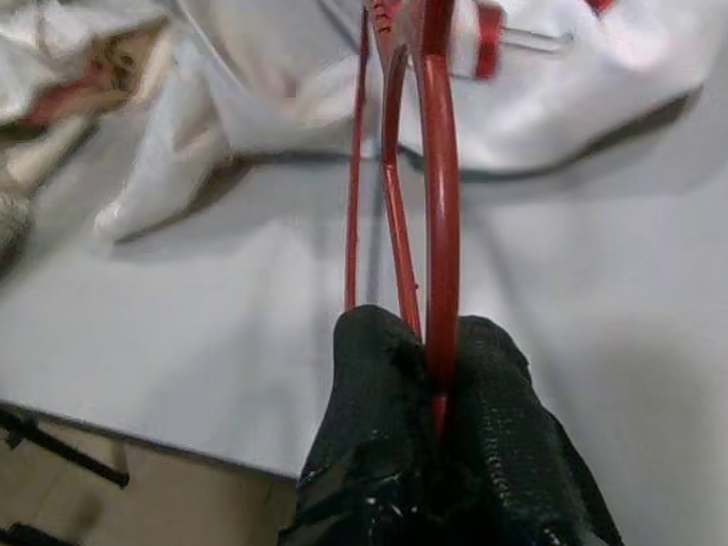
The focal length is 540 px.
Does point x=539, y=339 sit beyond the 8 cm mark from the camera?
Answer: yes
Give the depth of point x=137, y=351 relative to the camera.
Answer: 24.5 cm
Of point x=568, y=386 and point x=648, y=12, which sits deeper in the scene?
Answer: point x=648, y=12
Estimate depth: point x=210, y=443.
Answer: 20.0 cm
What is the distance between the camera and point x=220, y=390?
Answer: 21.3 cm
